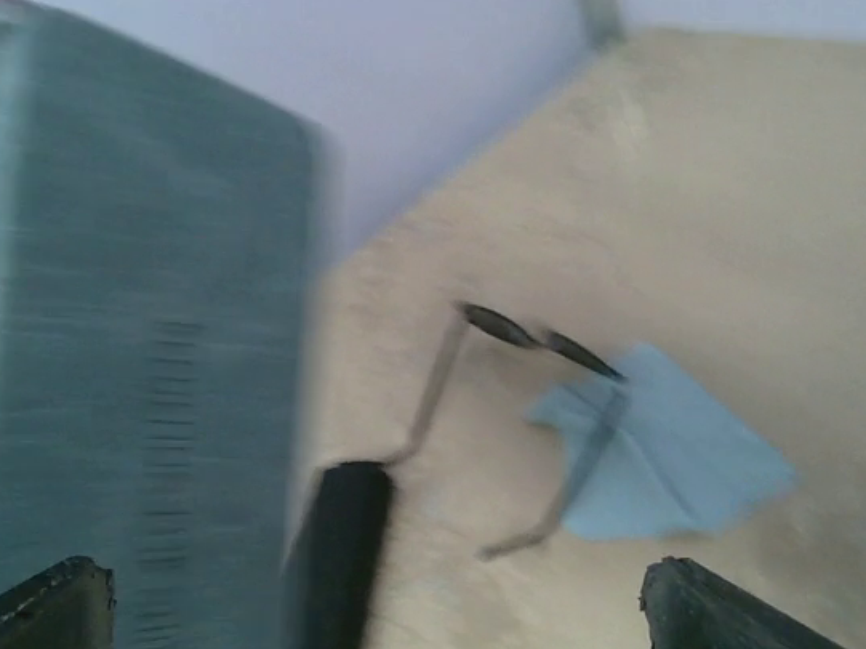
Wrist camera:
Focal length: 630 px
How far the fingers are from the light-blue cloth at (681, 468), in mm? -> 319
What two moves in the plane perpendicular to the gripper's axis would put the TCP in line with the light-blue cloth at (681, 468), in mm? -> 174 to the right, 134 down
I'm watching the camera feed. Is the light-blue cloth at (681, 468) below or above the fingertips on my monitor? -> above
